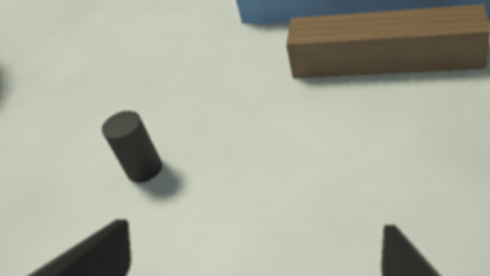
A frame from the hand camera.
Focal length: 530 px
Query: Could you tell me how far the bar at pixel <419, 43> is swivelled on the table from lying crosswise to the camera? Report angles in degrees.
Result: 10 degrees
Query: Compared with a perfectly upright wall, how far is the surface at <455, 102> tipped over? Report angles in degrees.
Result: 90 degrees
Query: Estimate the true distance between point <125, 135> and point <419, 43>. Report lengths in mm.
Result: 125 millimetres
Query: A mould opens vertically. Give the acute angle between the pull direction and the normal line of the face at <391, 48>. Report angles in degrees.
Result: 90 degrees
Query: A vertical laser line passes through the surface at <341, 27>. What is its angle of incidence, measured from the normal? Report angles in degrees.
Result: 0 degrees
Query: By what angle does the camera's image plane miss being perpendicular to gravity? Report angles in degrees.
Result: 47 degrees
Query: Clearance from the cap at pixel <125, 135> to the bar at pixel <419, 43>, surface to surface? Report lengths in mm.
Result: 70 millimetres
